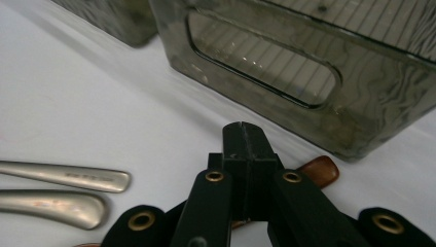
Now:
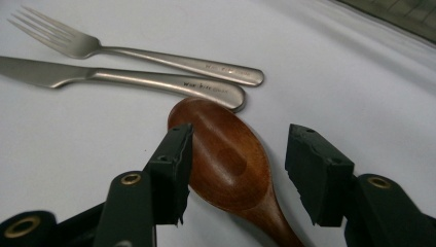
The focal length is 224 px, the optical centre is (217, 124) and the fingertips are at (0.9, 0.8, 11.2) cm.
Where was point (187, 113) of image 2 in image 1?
out of view
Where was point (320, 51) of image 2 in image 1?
[188, 142]
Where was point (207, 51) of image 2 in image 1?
[74, 153]
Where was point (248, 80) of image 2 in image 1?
[114, 186]
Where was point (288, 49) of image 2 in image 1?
[157, 142]
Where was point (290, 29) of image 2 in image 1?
[161, 118]
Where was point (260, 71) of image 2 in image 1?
[128, 173]
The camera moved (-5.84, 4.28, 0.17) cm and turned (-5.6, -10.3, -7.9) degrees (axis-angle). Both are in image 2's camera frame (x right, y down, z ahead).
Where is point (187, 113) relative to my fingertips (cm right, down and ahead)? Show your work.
In image 1: out of view, so can't triangulate
Depth by eye: about 11.2 cm
Right of the camera = (x - centre x) * depth / focal length = (187 - 217) * 11.2 / 224 = -1.5 cm
Down from the camera = (y - centre y) * depth / focal length = (113 - 124) * 11.2 / 224 = -0.5 cm
Offset = (right, down, depth) - fingertips = (-1.5, -0.5, 11.2) - (0.9, 0.8, 11.2) = (-2.4, -1.3, 0.0) cm
Would the fingertips close on that exact spot? maybe
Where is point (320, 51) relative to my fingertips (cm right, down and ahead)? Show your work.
In image 1: (188, 142)
Lens distortion: small
Without the rotation = (188, 142) rotated by (5.6, 10.3, 7.9) degrees = (228, 119)
Shift in x = 228 - 320 = -92 px
Pixels from centre = 228 - 217 = 11 px
Depth = (focal length * move right - pixels from centre * move ahead) / shift = (224 * (-5.84) - 11 * 0.17) / (-92) = (-1308.16 - 1.87) / (-92) = -1310.03 / (-92) = 14.2 cm
Right of the camera = (x - centre x) * depth / focal length = (320 - 217) * 14.2 / 224 = 6.5 cm
Down from the camera = (y - centre y) * depth / focal length = (51 - 124) * 14.2 / 224 = -4.6 cm
Offset = (right, down, depth) - fingertips = (6.5, -4.6, 14.2) - (0.9, 0.8, 11.2) = (5.6, -5.4, 3.0) cm
Would the fingertips close on that exact spot? no
